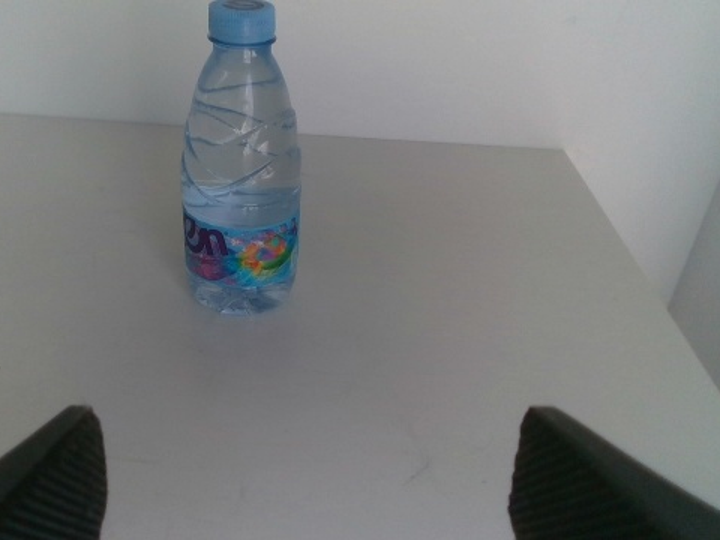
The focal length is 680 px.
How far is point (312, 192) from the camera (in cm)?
54.0
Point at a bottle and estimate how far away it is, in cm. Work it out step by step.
Location: (242, 155)
Edges: (183, 157), (299, 157)
Size in pixels = 299 - 183 = 116 px
Actual size ~ 6.1 cm
Distance from the camera = focal length * actual size / size in pixels = 680 * 6.1 / 116 = 35.8 cm
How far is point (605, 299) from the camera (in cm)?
42.3
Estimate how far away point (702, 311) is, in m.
0.65
